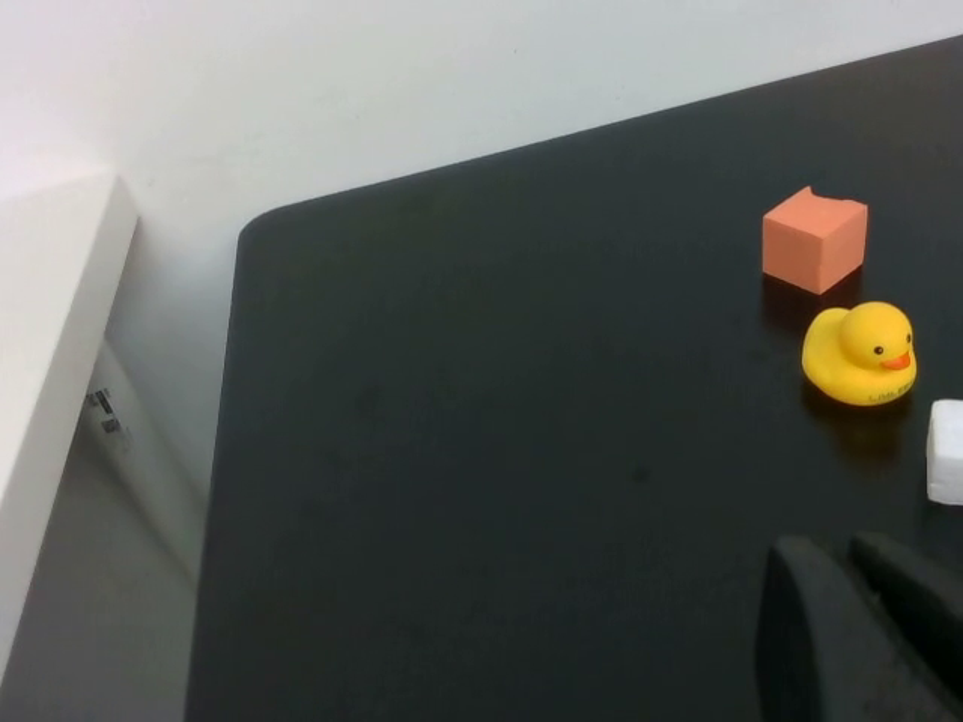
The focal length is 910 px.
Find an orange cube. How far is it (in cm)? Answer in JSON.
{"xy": [814, 236], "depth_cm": 49.1}
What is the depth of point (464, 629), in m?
0.384
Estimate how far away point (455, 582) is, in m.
0.404
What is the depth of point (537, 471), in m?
0.447
